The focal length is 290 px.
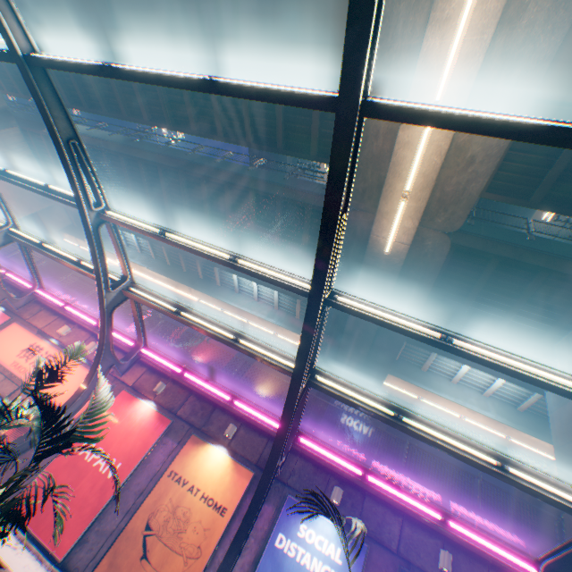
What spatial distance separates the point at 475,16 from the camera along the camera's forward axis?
6.45 meters

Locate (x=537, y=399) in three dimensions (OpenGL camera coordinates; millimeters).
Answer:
(13395, -6019, -15227)

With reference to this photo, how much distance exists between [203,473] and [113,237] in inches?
326

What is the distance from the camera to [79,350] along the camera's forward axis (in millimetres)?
6105

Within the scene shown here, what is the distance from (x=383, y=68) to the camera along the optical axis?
825 cm

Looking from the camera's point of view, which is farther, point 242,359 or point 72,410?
point 242,359

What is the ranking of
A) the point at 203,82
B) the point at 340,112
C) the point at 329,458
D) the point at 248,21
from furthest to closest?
the point at 248,21
the point at 329,458
the point at 203,82
the point at 340,112

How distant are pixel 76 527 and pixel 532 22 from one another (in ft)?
58.3

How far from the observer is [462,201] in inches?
388

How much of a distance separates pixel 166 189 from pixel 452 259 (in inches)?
701

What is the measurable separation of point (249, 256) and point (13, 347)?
11771mm

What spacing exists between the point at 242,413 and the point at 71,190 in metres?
23.2

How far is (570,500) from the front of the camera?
602cm

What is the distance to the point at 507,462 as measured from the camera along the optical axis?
6555 millimetres

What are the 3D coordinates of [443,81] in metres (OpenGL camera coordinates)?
(4.01, 5.19, -7.27)

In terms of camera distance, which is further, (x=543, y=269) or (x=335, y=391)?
(x=543, y=269)

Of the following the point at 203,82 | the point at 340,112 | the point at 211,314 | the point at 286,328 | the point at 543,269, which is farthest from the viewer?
the point at 211,314

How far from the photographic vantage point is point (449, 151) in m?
8.80

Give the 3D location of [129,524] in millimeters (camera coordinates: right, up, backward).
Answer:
(-4683, -7111, -8539)

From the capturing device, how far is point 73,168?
7.42 m

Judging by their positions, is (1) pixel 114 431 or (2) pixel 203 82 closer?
(2) pixel 203 82

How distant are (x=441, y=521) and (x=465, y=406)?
33.2 feet

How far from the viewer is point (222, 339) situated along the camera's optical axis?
8734 millimetres
